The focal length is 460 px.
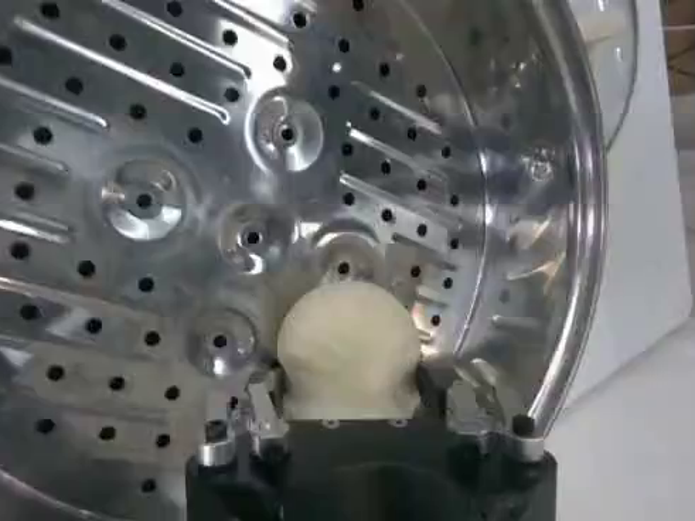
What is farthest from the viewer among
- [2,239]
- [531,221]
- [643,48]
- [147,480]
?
[643,48]

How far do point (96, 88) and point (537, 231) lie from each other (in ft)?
0.70

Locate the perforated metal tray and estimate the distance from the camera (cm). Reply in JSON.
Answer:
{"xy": [146, 198], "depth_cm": 19.6}

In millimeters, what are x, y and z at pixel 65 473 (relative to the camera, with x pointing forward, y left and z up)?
(190, 120, -91)

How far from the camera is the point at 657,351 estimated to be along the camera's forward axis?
1.966 feet

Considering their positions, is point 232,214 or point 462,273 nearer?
point 232,214

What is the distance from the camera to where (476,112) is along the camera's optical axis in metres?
0.26

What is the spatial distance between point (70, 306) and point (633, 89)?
614 mm

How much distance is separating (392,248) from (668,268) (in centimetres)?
53.7

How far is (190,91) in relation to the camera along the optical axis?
19.9 cm

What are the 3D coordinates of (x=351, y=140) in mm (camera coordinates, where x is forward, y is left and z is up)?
(235, -2, 60)

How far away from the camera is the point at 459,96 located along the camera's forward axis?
25.7 centimetres

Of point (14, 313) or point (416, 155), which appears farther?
point (416, 155)

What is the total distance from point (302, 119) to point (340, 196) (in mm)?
42

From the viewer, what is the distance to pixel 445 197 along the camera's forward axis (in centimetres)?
26.3

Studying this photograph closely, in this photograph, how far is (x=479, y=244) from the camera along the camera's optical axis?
0.899ft

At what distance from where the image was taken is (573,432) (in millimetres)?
516

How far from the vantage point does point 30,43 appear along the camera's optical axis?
17.1cm
